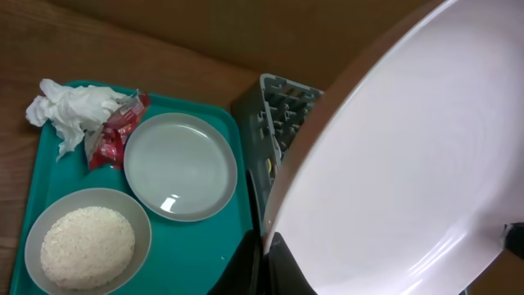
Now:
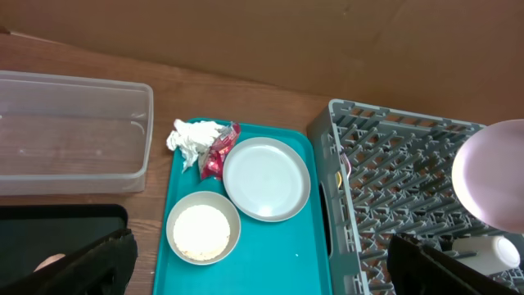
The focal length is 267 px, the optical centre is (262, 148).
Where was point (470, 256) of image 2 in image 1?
hidden
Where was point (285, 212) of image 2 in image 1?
[207, 208]
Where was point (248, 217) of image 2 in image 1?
[160, 218]
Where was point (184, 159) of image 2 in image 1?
[61, 140]
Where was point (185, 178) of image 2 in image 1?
[62, 168]
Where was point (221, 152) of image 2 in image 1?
[121, 131]
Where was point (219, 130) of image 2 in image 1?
[118, 101]
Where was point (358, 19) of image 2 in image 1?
out of view
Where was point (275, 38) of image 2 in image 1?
out of view
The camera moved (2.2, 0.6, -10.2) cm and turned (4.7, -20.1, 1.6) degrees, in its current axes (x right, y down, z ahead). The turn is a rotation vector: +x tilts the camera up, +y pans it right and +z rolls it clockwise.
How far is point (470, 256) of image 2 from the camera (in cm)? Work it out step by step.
Match in image 1: hidden, so can't triangulate
Depth ≈ 52.3 cm
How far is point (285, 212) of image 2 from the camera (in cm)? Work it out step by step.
Match in image 1: (207, 208)
Lens distortion: small
Without the rotation = (207, 208) rotated by (-4.7, 20.1, -1.6) degrees = (304, 231)
Disparity in x = 304 - 285 = 19 px
Pixels from centre = 304 - 262 = 42 px
Depth = (focal length × move right - pixels from centre × move ahead) / disparity = (267 × 2.2 - 42 × (-10.2)) / 19 = (587.4 - (-428.4)) / 19 = 1015.8 / 19 = 53.5 cm
